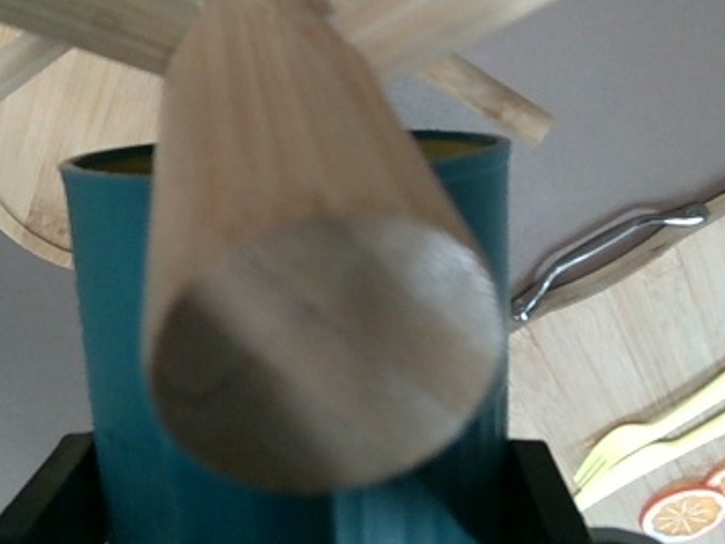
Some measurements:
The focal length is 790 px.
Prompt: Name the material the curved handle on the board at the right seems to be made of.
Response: Shiny metal

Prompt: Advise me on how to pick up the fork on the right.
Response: Grip it gently across its narrow handle and avoid pressing on the thin tines.

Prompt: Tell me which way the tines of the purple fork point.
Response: The fork is yellow; its tines point down-left.

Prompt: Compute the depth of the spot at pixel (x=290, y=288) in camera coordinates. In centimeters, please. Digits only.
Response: 5.2

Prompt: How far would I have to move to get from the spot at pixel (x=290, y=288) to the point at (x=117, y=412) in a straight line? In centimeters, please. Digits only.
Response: 7.6

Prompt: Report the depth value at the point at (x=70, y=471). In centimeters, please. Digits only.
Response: 14.1

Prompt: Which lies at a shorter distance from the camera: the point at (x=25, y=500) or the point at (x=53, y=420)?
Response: point at (x=25, y=500)

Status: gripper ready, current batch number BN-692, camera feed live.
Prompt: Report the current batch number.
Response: The current batch number is BN-692.

